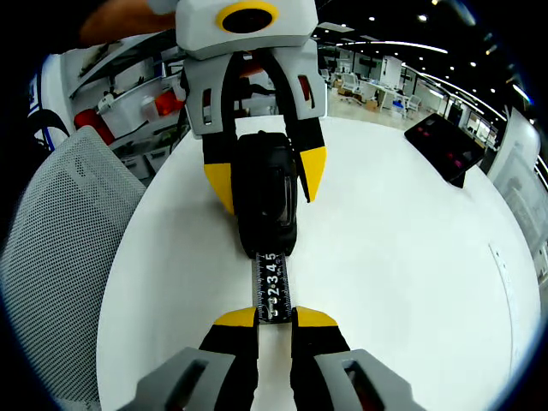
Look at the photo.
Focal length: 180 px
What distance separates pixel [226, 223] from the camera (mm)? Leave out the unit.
187
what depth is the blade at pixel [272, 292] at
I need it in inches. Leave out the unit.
4.9
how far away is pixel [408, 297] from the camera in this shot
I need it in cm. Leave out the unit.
12.3
